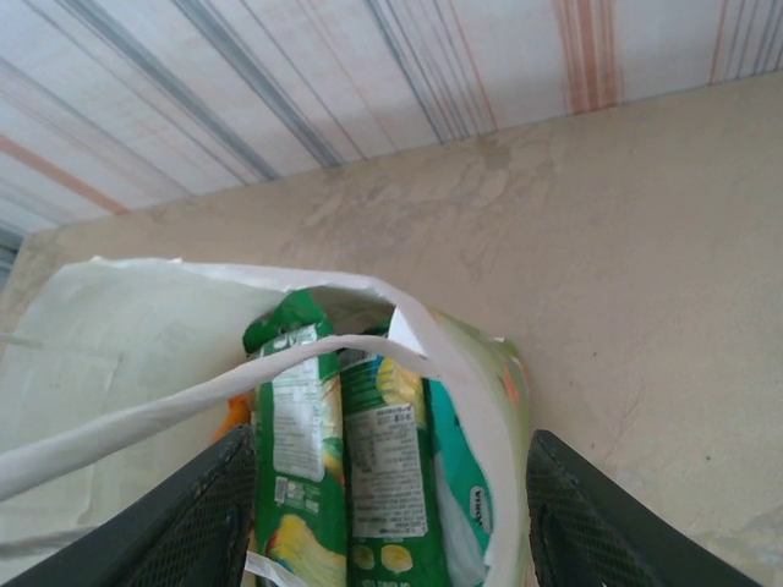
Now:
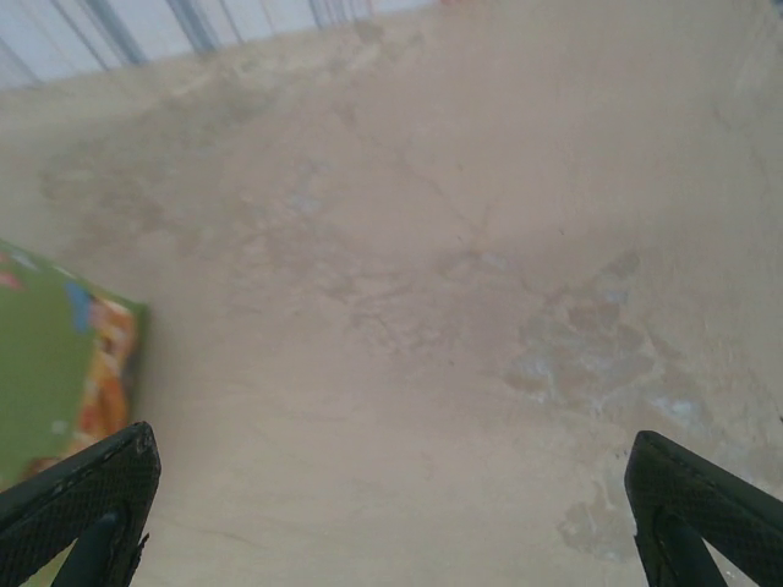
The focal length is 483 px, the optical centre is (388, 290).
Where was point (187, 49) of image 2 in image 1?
[316, 167]
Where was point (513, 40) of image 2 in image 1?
[660, 179]
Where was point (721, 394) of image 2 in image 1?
out of view
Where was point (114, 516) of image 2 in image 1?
on the gripper
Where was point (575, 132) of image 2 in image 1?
[731, 325]
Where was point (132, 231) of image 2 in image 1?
hidden
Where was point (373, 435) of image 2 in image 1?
out of view
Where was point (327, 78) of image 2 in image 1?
[452, 217]
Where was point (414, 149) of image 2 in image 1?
[544, 324]
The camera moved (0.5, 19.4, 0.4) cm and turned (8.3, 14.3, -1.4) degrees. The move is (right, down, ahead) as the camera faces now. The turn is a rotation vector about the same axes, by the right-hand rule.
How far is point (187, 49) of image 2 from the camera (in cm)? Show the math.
In image 1: (316, 167)
Lens distortion: small
With the camera's turn undone = (316, 167) rotated by (-8.3, -14.3, 1.4) degrees = (191, 230)
Disparity in y = 230 − 49 = 181 px
Pixels from centre = 230 − 290 = -60 px
Depth = (focal length × move down − pixels from centre × move ahead) ÷ disparity = (483 × 19.4 − (-60) × 0.4) ÷ 181 = (9370.2 − (-24)) ÷ 181 = 9394.2 ÷ 181 = 51.9 cm
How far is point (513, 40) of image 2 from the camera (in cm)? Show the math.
In image 1: (660, 179)
Lens distortion: small
With the camera's turn undone = (660, 179) rotated by (-8.3, -14.3, 1.4) degrees = (516, 263)
Disparity in y = 263 − 40 = 223 px
Pixels from centre = 263 − 290 = -27 px
Depth = (focal length × move down − pixels from centre × move ahead) ÷ disparity = (483 × 19.4 − (-27) × 0.4) ÷ 223 = (9370.2 − (-10.8)) ÷ 223 = 9381 ÷ 223 = 42.1 cm
